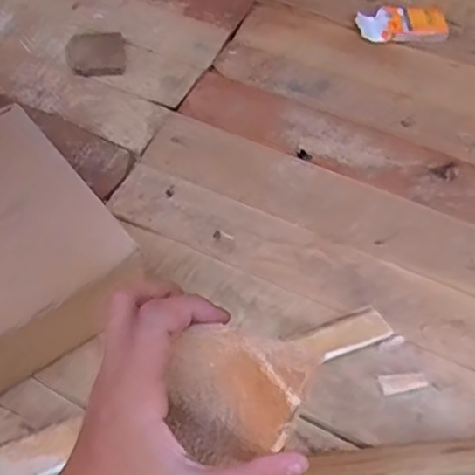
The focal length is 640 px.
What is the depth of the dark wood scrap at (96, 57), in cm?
91.0
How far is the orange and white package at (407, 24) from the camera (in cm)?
92.0
